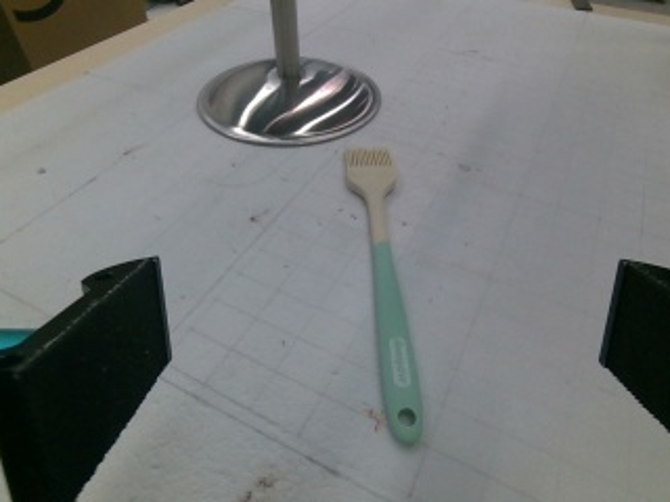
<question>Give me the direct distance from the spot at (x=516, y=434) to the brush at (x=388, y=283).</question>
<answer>roughly 0.088 meters</answer>
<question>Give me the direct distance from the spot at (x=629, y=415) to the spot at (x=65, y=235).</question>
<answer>roughly 0.295 meters</answer>
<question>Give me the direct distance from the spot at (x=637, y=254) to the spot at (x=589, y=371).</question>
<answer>roughly 0.093 meters</answer>
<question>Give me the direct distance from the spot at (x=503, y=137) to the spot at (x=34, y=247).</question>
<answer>roughly 0.314 meters</answer>
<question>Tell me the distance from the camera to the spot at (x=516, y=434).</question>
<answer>roughly 0.181 meters</answer>
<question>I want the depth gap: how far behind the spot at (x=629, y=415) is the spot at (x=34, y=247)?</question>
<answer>roughly 0.066 meters</answer>
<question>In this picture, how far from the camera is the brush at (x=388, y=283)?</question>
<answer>roughly 0.230 meters</answer>
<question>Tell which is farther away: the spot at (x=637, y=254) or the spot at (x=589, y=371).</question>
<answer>the spot at (x=637, y=254)</answer>
